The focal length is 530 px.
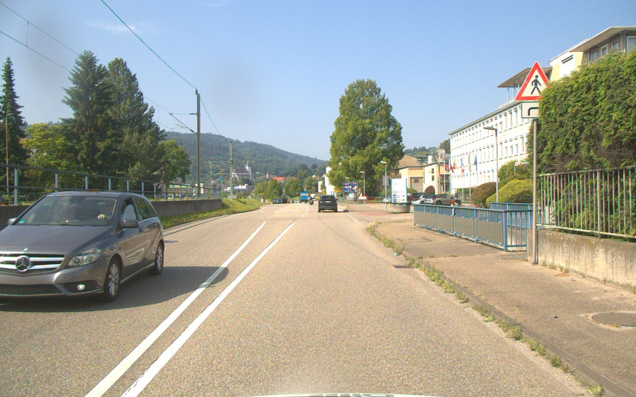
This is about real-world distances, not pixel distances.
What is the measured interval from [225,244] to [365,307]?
35.2ft

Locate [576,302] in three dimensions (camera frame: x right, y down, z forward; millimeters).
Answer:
(3486, 1406, 7364)

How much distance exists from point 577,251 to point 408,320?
411 centimetres

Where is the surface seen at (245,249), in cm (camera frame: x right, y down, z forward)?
(-231, 155, 1598)

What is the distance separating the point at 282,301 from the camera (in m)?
8.08

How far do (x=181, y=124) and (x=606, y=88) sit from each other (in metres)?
42.8

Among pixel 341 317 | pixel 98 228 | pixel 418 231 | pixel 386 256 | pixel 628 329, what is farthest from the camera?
pixel 418 231

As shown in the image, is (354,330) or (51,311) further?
(51,311)

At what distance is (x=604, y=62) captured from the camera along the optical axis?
8.18m

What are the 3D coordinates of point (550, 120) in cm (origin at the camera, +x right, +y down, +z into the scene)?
(425, -132, 998)

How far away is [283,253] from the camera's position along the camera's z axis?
15.0 metres

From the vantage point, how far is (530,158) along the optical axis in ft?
37.2

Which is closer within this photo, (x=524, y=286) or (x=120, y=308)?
(x=120, y=308)

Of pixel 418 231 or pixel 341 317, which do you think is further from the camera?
pixel 418 231

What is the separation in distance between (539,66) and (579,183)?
252 centimetres

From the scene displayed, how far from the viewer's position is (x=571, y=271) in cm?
949

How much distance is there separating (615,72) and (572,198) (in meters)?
2.94

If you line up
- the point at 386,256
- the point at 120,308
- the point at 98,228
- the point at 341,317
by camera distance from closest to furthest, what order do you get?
the point at 341,317, the point at 120,308, the point at 98,228, the point at 386,256

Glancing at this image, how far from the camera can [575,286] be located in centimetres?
840

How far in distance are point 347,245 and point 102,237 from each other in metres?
10.6

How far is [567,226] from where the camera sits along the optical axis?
10006 mm

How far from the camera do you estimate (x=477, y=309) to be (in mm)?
7455

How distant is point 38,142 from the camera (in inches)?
2389
